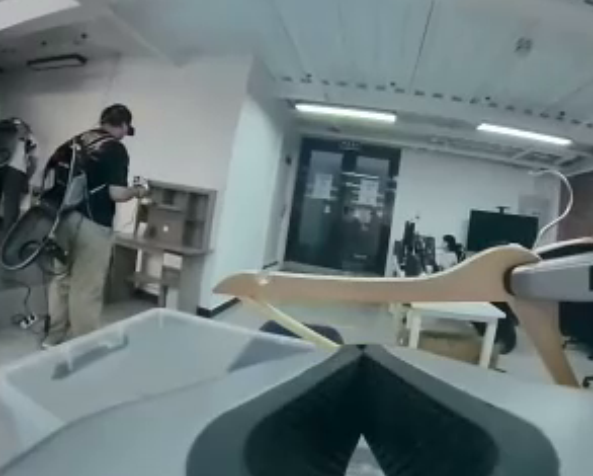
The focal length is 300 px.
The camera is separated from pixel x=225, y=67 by 10.0 feet.
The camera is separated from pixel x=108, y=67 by 11.1 feet.
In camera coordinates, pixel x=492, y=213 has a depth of 13.6 feet.
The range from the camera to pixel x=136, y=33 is 8.1 feet.
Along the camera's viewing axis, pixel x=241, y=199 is 11.4 feet out.
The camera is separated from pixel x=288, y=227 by 16.1 feet.
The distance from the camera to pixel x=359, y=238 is 15.4 feet.
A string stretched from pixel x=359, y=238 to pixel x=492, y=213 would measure 7.1 feet.
